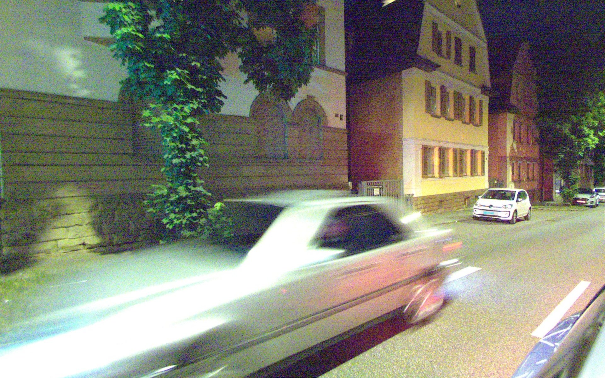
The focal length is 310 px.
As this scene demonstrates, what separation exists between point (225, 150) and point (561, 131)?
24.6 m

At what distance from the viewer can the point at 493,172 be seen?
23.9 metres

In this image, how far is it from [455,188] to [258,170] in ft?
42.4

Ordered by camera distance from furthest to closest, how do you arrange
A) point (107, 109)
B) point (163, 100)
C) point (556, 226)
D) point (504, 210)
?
point (504, 210) > point (556, 226) > point (107, 109) > point (163, 100)

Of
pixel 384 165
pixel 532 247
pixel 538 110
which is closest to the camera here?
pixel 532 247

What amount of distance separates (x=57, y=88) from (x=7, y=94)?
2.50 feet

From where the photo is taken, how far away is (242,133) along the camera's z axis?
8.63 metres

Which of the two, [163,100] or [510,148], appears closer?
[163,100]

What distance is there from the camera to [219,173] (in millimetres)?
8200

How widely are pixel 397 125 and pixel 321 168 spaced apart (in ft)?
21.6

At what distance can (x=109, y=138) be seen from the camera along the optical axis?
6.58 metres

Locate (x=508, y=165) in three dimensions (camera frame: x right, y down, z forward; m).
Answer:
(15.54, -1.39, 23.16)

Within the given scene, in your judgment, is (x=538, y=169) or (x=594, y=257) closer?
(x=594, y=257)

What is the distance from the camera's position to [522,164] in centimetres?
2551

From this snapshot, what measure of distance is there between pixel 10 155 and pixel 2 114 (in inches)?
27.6

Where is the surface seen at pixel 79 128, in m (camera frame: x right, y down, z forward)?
(-4.37, -1.09, 6.23)

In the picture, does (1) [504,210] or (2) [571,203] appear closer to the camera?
(1) [504,210]

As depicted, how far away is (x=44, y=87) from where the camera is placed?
5935mm

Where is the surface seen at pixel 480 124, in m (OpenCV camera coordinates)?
(11.33, -3.66, 19.44)

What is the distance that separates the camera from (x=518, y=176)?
2458cm

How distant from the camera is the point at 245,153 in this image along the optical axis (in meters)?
8.74

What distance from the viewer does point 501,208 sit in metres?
13.3

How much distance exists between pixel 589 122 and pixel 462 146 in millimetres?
11170
